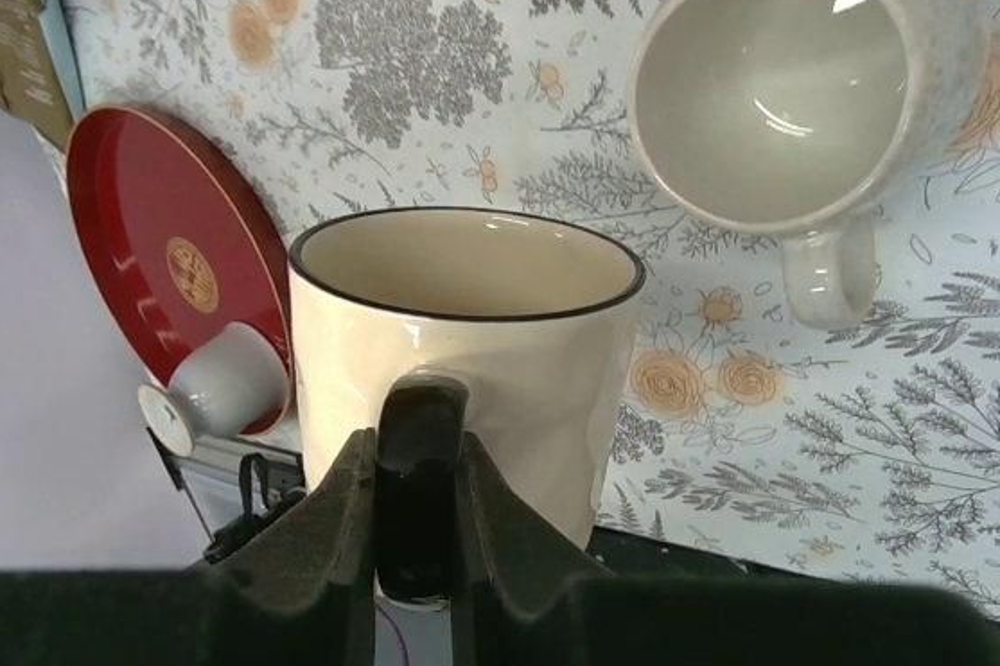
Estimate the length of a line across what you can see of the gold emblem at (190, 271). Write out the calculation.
Actual span ≈ 7.0 cm
Endpoints: (170, 241), (215, 309)
Apparent span = √((215 - 170)² + (309 - 241)²) = 82 px
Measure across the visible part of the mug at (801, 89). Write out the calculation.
Actual span ≈ 8.8 cm
Endpoints: (653, 14), (935, 157)
Apparent span = √((935 - 653)² + (157 - 14)²) = 316 px
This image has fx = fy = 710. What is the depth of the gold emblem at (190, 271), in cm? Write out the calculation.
Depth = focal length · actual span / apparent span = 710 · 7.0 / 82 = 60.6 cm
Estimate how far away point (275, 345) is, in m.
0.582
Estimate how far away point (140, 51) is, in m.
0.518
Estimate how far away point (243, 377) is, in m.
0.571
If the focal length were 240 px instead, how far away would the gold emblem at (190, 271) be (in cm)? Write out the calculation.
Depth = focal length · actual span / apparent span = 240 · 7.0 / 82 = 20.5 cm
